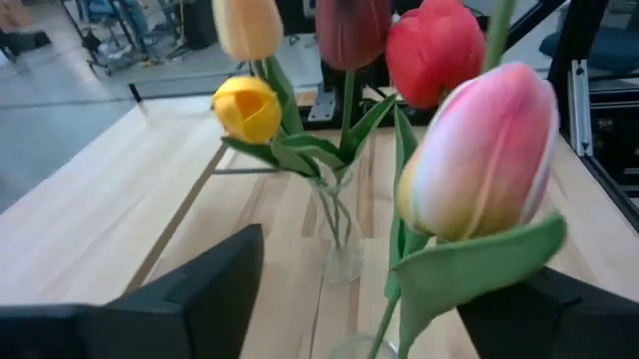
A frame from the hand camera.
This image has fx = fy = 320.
- the red tulip at pixel [434, 50] target offset from the gripper tips: Right by 0.032 m, up by 0.061 m, forward by 0.034 m.
- the pink tulip at pixel [484, 150] offset above or below gripper aim (wrist camera): Up by 0.038 m.
- side offset from the fingertips to the pink tulip at pixel [484, 150]: Right by 0.024 m.
